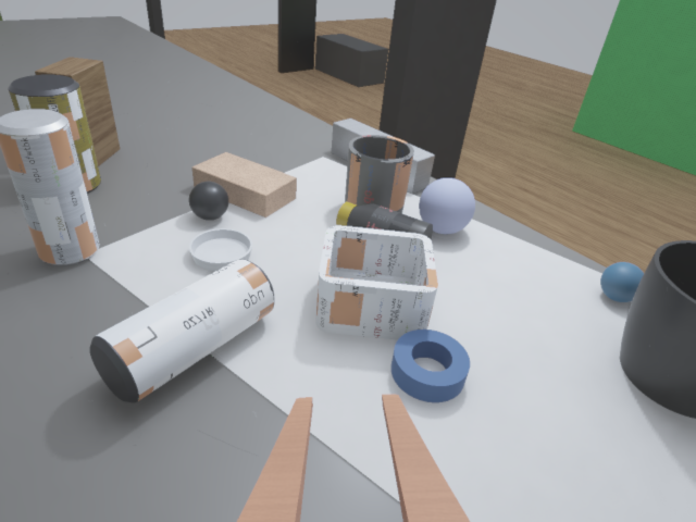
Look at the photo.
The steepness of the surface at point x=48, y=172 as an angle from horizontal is 90 degrees.
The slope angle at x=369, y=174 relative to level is 90 degrees.
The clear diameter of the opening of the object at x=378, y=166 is 0.066 m.
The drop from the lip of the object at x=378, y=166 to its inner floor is 0.076 m.
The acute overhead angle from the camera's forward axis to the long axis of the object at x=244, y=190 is 63 degrees.
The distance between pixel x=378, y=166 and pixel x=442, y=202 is 0.078 m.
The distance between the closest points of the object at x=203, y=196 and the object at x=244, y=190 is 0.016 m.
